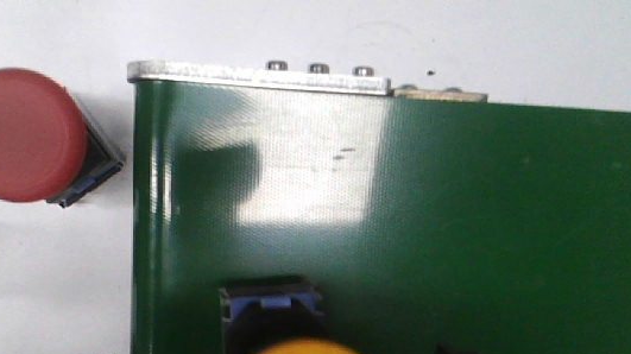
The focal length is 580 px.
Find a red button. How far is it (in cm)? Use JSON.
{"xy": [17, 131], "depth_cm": 16.9}
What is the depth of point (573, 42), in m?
0.259
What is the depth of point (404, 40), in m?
0.252
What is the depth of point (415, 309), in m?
0.195
